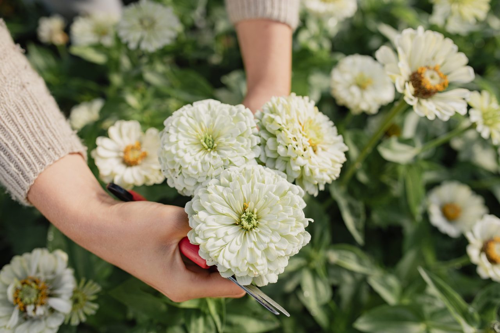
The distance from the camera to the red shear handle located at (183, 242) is 293 millimeters.
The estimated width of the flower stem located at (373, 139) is 8 millimeters.
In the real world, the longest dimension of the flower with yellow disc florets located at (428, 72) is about 87 millimeters.
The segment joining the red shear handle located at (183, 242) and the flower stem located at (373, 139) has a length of 224 millimeters.
